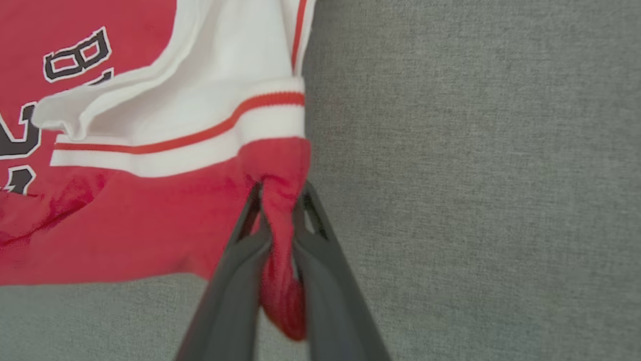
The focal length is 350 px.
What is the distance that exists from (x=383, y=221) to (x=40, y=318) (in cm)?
25.0

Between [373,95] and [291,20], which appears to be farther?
[373,95]

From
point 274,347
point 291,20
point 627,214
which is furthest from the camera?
point 274,347

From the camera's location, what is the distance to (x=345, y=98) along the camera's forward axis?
0.589 ft

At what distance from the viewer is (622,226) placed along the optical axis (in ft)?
0.53

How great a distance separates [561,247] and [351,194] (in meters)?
0.09

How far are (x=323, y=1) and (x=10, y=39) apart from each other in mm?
234

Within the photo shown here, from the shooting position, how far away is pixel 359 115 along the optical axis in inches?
7.02

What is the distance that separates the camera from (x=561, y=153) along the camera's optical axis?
0.16 meters

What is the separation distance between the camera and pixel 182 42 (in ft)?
0.43

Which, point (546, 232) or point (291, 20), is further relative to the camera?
point (546, 232)

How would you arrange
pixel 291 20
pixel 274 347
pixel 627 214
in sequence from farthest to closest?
pixel 274 347 > pixel 627 214 > pixel 291 20

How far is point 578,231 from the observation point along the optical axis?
6.43 inches

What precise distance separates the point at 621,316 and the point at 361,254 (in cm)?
10.8

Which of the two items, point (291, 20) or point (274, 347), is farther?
point (274, 347)

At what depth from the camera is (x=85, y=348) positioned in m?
0.22

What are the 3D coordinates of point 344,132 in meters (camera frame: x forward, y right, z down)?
(0.179, 0.012, -0.024)

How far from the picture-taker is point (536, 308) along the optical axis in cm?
16.7

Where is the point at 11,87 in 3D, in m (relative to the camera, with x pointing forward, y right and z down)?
(0.212, -0.219, -0.066)

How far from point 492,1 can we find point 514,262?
11.9 centimetres

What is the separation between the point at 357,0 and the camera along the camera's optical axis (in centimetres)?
18.0

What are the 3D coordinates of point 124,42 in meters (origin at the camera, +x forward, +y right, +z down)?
(0.188, -0.116, -0.082)
